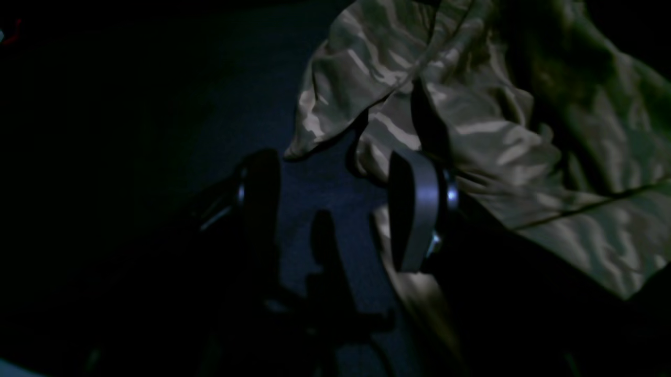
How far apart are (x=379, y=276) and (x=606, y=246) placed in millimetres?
179

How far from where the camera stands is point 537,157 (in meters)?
0.259

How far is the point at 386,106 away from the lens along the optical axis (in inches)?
11.45

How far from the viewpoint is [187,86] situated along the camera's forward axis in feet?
1.065

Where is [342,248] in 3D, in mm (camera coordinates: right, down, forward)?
(1, 53, 264)

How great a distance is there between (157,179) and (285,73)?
181 millimetres

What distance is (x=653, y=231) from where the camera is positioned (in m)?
0.221

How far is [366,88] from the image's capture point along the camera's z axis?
28.9 cm

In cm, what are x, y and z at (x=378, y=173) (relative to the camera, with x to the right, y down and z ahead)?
(3.6, -1.8, 27.3)

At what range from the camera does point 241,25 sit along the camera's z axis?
0.347 m

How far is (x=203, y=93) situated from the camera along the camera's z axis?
0.322 m

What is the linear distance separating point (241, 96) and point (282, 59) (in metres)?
0.066

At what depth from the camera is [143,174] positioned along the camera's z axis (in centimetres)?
29.5

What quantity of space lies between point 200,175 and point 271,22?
20.7 centimetres

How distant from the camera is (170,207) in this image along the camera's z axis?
284mm

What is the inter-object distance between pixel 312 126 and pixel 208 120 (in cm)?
11.9

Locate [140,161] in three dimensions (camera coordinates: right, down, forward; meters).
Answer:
(-0.213, -0.032, 0.300)

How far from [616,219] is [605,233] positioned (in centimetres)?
1.7
